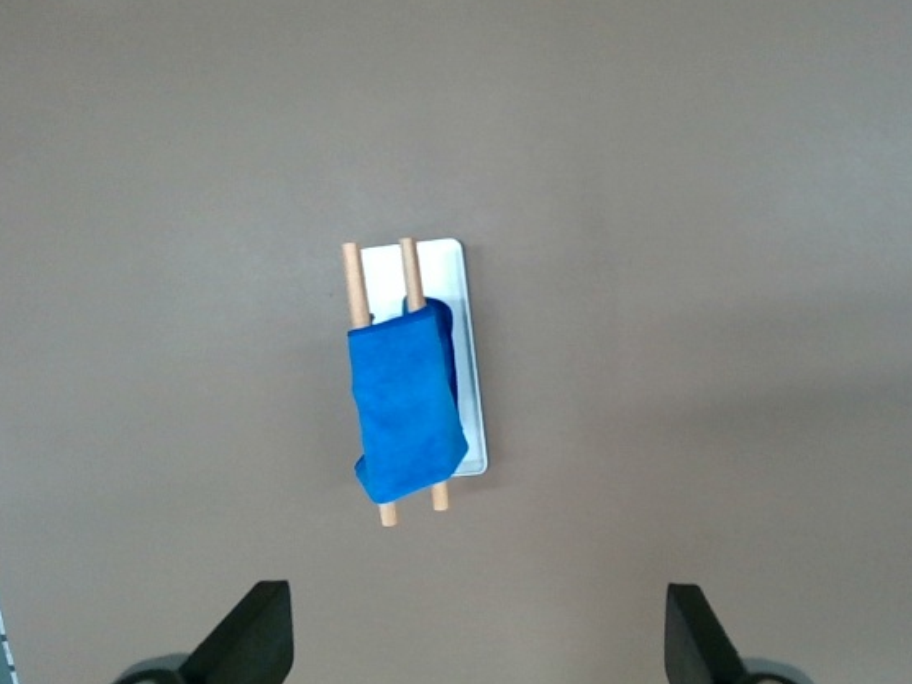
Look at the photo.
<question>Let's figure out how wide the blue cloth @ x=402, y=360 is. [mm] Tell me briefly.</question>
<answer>The span of the blue cloth @ x=402, y=360 from edge to edge is 84 millimetres.</answer>
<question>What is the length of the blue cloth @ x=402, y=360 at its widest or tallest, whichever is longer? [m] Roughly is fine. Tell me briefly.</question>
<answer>At its longest, the blue cloth @ x=402, y=360 measures roughly 0.15 metres.</answer>
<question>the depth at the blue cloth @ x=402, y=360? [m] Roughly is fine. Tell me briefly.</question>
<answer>The blue cloth @ x=402, y=360 is at a depth of 0.53 metres.</answer>
